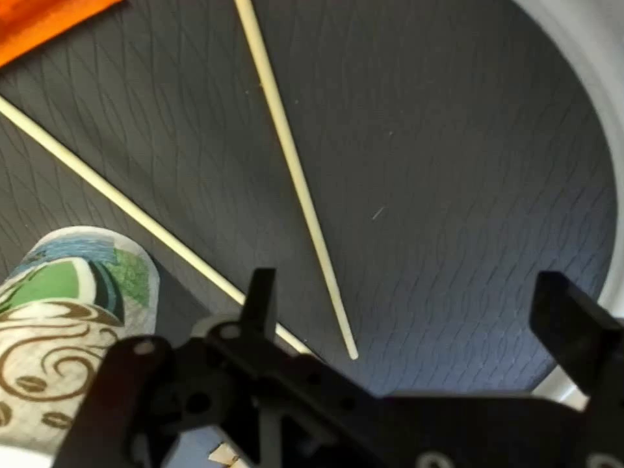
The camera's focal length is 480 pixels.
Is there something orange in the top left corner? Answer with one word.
Yes
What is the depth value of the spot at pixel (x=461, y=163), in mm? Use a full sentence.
Judging by eye, the spot at pixel (x=461, y=163) is 216mm from the camera.
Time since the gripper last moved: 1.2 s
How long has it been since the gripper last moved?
It has been 1.2 seconds since the gripper last moved.
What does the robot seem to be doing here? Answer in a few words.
Reaching toward thin sticks
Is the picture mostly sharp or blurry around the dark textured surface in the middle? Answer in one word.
Sharp
